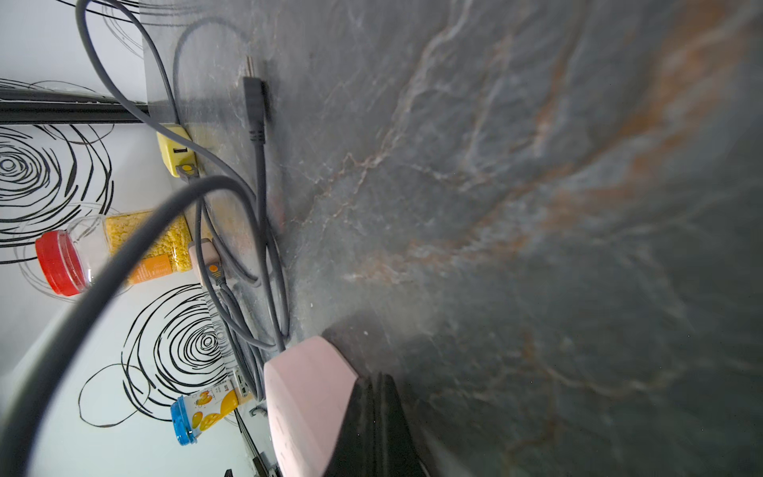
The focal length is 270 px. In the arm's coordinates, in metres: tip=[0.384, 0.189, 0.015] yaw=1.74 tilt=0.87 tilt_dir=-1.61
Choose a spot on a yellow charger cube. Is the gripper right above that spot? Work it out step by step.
Yellow charger cube: at (176, 154)
Spot straight below the gripper: (390, 378)
Offset right in the picture ≈ -0.305 m
Offset up in the picture ≈ 0.068 m
Picture right, in the arm's axes = (cos(yaw), sin(yaw)) = (cos(1.74), sin(1.74)) = (-0.168, 0.986)
Picture up, in the arm's axes = (-sin(yaw), cos(yaw)) = (-0.986, -0.168)
Move = offset right × picture right + offset up × picture up = -0.305 × (-0.168, 0.986) + 0.068 × (-0.986, -0.168) = (-0.016, -0.312) m
New position = tip + move = (0.384, 0.189) + (-0.016, -0.312) = (0.368, -0.123) m
Length of the move = √((-0.016)² + (-0.312)²) = 0.312 m
Lined up (within 0.02 m)? 0.312 ≥ 0.02, so no
